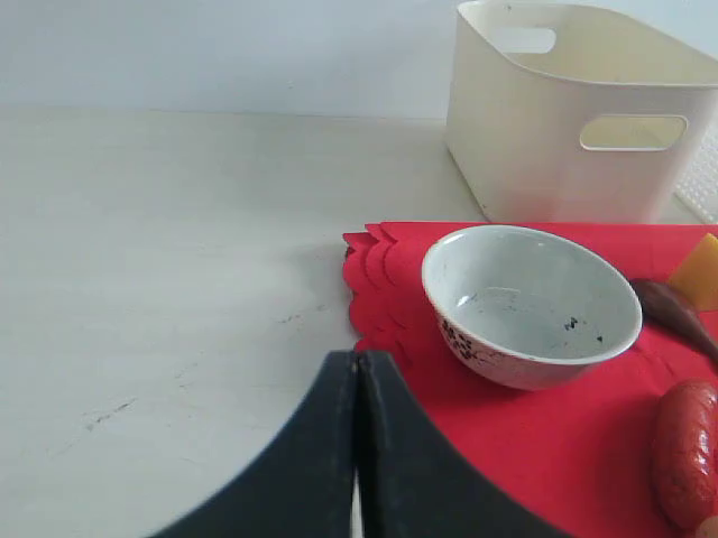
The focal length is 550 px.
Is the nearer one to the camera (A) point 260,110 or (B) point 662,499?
(B) point 662,499

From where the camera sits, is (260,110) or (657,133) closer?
(657,133)

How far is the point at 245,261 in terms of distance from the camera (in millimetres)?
430

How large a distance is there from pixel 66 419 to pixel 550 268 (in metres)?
0.30

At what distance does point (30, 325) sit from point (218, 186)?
0.681 ft

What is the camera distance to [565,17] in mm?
572

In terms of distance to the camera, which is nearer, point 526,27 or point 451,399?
point 451,399

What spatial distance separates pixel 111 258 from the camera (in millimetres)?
426

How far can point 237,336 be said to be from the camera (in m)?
0.36

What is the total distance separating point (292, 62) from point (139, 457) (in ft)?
1.55

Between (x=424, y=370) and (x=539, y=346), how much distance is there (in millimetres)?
75

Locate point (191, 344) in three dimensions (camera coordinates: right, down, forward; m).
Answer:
(-0.107, 0.065, 0.357)

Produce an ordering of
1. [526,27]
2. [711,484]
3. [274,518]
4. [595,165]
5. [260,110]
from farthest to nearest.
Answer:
[260,110] → [526,27] → [595,165] → [711,484] → [274,518]

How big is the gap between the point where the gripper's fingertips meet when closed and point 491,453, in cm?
20.2

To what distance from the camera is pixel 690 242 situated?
44.8 cm

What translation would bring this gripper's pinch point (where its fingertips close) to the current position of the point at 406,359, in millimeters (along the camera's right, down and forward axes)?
(29, 39, 222)

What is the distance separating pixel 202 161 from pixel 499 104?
0.980 ft

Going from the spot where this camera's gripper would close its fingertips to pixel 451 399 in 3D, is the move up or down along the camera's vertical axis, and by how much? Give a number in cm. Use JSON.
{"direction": "down", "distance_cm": 5.8}

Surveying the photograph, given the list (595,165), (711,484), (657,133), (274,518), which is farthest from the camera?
(657,133)

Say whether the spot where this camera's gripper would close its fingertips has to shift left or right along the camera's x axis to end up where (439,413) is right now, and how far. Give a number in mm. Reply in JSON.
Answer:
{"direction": "right", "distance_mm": 45}

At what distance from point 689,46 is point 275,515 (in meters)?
0.52

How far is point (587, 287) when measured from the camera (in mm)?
342

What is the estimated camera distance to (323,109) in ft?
2.20

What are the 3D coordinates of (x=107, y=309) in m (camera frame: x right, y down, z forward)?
(-0.171, 0.045, 0.380)

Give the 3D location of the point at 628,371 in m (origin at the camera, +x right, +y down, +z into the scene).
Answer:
(0.167, 0.078, 0.342)

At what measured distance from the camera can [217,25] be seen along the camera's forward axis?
0.61m

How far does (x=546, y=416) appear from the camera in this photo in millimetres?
312
